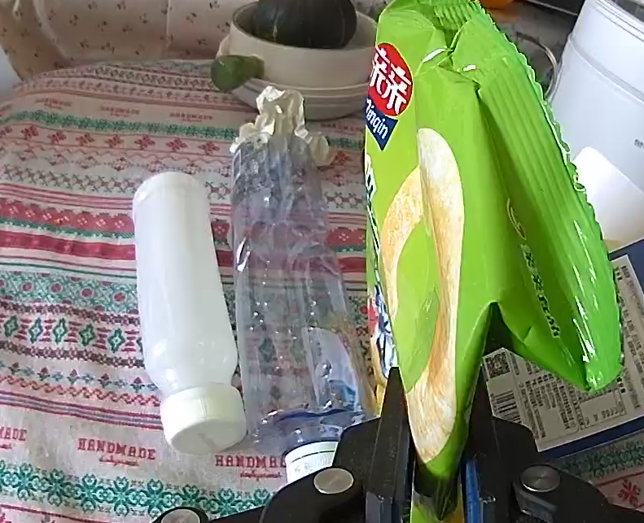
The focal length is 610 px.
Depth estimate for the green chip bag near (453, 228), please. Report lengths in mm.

Approx. 68 millimeters.

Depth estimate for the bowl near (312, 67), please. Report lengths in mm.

Approx. 410 millimeters.

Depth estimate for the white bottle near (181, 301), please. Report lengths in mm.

Approx. 245 millimeters.

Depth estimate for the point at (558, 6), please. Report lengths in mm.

Approx. 520 millimeters.

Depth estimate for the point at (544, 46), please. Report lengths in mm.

Approx. 456 millimeters.

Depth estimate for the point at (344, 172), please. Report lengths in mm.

Approx. 416 millimeters.

